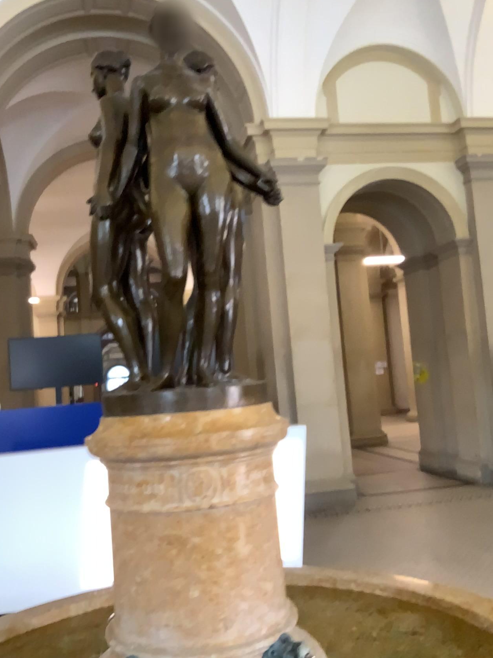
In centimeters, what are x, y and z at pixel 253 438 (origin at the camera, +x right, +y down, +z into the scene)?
(2, 26, 152)

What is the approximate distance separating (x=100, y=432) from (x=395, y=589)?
1307mm

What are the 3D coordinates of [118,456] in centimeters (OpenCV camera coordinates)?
(-30, 30, 150)

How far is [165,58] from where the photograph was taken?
5.34 feet

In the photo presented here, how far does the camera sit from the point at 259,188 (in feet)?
5.66

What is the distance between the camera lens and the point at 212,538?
1.48m

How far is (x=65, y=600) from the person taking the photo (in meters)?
2.37

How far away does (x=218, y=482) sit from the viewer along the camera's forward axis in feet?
4.89

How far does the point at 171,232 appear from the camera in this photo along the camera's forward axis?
1.51 m

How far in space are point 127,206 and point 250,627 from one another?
3.61 ft

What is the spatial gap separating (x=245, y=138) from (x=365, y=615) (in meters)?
1.63

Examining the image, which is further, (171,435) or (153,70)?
(153,70)

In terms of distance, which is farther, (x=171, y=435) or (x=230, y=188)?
(x=230, y=188)

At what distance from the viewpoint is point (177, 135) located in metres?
1.56

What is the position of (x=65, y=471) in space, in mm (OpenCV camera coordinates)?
(-1337, 1048, 4660)

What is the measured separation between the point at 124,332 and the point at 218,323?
0.26m

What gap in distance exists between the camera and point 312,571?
2445 mm

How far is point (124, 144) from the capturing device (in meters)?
1.67

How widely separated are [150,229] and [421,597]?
5.10 ft

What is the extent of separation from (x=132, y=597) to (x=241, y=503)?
341mm
